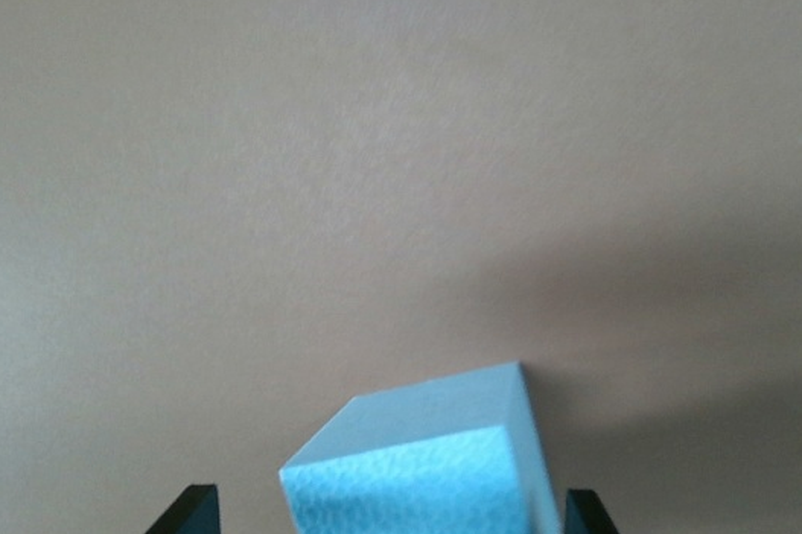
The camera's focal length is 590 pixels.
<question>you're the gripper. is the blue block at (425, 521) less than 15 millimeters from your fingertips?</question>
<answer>No.</answer>
